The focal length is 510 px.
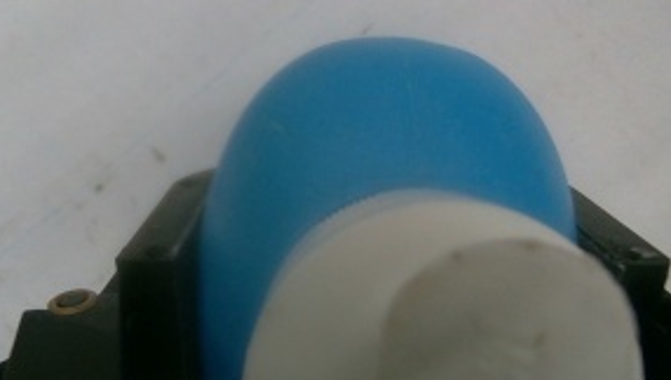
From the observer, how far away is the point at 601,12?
9.58 inches

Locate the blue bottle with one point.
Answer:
[383,127]

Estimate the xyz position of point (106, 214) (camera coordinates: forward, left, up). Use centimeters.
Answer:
(23.4, 10.7, -1.2)

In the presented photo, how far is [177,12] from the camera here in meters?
0.227

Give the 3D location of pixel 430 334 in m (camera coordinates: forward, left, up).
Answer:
(0.055, -0.010, -0.015)

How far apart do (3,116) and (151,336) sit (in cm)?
20.0

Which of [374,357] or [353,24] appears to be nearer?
[374,357]

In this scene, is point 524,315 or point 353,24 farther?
point 353,24

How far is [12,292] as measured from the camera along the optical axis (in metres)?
0.235

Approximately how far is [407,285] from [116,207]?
8.29 inches

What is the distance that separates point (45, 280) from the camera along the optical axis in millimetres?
235

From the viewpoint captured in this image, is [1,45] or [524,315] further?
[1,45]

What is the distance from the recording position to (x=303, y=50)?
23.3 cm

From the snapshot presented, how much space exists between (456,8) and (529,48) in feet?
0.130

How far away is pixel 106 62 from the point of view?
227mm

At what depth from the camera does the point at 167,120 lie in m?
0.232

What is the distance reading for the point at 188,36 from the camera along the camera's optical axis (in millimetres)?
228

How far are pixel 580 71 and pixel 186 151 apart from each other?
0.190 metres
